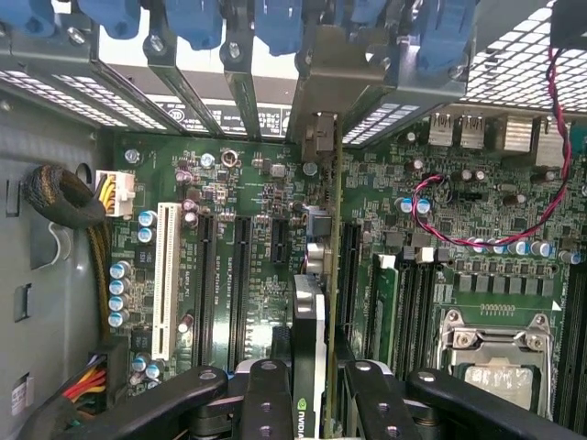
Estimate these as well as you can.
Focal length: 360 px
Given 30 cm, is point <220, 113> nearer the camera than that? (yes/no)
yes
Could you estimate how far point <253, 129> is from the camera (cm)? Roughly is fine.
~18 cm
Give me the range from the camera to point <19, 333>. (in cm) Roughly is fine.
~15 cm
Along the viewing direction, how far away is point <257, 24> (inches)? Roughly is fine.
~3 in
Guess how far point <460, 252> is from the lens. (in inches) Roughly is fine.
~9 in
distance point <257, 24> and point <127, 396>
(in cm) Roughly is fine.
~20 cm
